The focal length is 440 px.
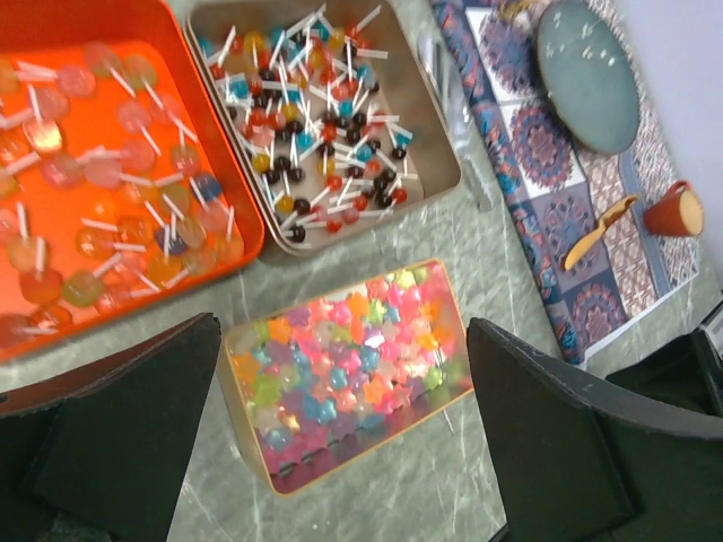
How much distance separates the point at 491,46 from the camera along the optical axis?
516mm

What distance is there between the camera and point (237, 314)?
33.0 centimetres

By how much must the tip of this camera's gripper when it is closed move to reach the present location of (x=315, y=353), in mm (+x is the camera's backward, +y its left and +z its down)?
(-196, 29, 45)

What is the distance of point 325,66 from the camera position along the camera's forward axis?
0.388m

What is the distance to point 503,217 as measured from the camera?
1.593 feet

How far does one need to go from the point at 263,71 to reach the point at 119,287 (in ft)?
0.661

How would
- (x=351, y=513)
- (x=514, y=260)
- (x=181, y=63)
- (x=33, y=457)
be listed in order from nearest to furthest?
(x=33, y=457)
(x=181, y=63)
(x=351, y=513)
(x=514, y=260)

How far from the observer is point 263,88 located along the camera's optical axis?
356 millimetres

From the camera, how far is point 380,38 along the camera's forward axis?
396 millimetres

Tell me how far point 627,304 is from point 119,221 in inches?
23.23

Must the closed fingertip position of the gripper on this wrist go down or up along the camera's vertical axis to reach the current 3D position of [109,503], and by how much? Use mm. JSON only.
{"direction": "down", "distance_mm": 27}

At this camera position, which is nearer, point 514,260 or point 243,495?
point 243,495

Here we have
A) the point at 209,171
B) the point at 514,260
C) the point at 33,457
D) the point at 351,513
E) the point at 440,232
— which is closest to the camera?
the point at 33,457

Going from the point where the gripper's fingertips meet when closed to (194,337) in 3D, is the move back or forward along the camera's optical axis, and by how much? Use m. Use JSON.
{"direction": "back", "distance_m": 0.022}

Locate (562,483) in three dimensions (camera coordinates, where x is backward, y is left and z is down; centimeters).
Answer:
(-8.1, -3.7, 3.9)

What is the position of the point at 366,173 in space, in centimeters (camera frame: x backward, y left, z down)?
(-39.5, -0.6, -9.0)

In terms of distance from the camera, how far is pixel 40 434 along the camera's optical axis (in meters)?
0.067

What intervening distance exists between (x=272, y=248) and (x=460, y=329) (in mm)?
184

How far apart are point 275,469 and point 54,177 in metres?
0.247

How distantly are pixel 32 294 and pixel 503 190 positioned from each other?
0.433 meters

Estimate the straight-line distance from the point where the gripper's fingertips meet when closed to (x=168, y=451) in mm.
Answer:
63

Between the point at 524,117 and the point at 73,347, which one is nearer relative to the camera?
the point at 73,347

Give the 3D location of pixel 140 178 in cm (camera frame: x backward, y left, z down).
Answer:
(-30.3, 15.1, -6.6)

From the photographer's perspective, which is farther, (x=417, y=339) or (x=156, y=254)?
(x=417, y=339)

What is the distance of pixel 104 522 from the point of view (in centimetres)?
8.5

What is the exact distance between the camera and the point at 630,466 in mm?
60

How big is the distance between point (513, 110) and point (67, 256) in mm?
474
